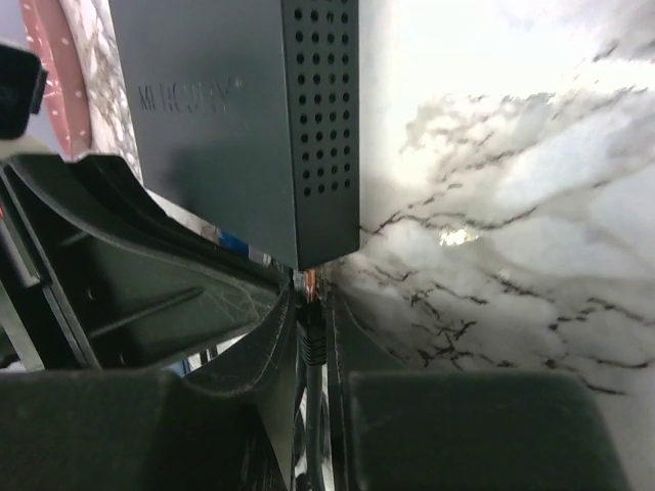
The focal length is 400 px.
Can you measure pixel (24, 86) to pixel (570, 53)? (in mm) My estimate is 211mm.
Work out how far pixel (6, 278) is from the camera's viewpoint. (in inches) 6.0in from the camera.
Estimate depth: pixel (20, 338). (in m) About 0.154m from the camera.
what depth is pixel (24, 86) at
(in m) I'd say 0.177m.
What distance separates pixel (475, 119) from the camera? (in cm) Estimated at 9.1cm.
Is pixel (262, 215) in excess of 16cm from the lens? No
